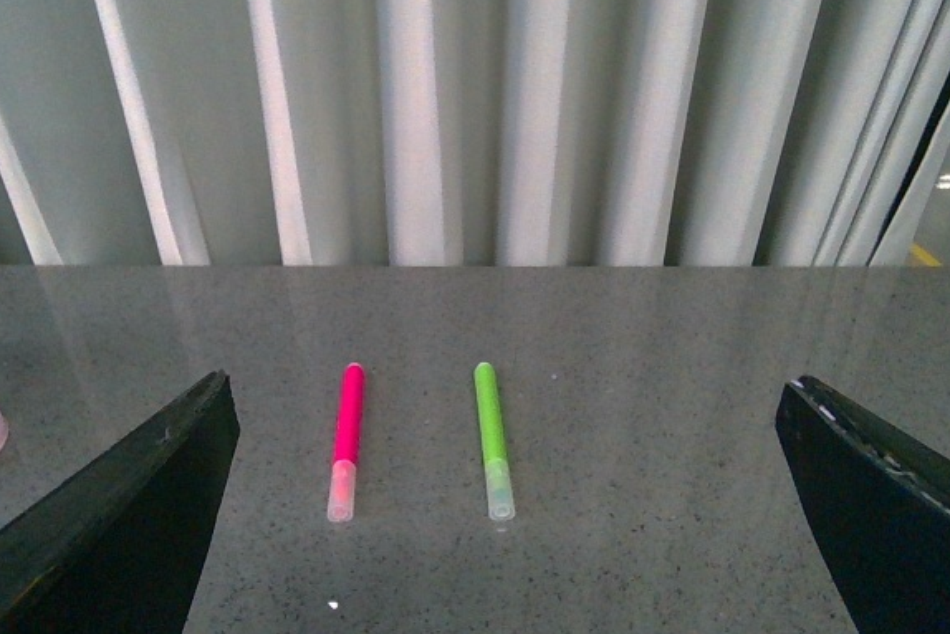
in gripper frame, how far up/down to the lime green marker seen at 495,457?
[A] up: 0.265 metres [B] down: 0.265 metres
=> B
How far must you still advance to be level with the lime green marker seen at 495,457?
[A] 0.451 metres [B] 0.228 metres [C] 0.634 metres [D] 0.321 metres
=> B
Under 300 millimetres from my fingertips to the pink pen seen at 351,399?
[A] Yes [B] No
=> B
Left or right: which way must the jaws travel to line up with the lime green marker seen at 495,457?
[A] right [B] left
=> A
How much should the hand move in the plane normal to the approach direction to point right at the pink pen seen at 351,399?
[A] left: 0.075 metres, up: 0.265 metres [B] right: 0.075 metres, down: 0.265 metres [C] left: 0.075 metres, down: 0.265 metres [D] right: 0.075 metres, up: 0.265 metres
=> C
